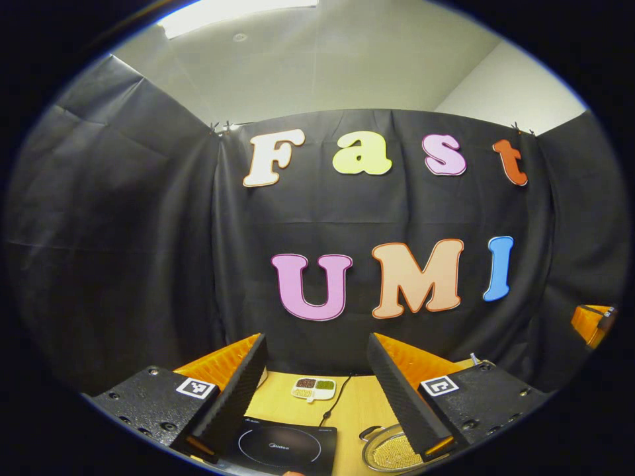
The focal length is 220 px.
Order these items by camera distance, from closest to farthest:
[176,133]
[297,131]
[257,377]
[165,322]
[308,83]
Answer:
1. [257,377]
2. [165,322]
3. [176,133]
4. [297,131]
5. [308,83]

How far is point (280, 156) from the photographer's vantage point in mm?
840

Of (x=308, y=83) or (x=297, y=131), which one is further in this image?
(x=308, y=83)

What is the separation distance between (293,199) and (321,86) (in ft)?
4.867

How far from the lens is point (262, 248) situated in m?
0.800

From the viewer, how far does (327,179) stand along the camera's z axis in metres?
0.778

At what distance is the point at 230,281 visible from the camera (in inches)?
32.05

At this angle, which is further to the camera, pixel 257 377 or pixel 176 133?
pixel 176 133

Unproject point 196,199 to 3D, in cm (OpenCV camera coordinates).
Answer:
(-50.5, -18.6, 77.0)

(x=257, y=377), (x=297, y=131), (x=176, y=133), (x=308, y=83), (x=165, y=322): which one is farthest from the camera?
(x=308, y=83)

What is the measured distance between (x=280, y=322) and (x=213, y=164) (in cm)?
88.4

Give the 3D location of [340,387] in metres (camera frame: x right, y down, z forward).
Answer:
(0.090, 0.637, 0.606)

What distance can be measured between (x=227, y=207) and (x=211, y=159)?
0.309 m

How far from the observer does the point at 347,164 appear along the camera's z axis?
0.766 m

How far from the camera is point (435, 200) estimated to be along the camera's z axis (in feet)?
2.208

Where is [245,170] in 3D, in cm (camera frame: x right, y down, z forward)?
(-32.6, -34.8, 87.0)

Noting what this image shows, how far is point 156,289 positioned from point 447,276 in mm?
968

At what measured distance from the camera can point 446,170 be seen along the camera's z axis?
0.673 m

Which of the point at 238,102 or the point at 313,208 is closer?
the point at 313,208

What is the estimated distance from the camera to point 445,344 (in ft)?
1.981

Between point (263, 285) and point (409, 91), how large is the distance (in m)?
2.280

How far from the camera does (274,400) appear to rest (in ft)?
1.681

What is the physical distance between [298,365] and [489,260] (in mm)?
891
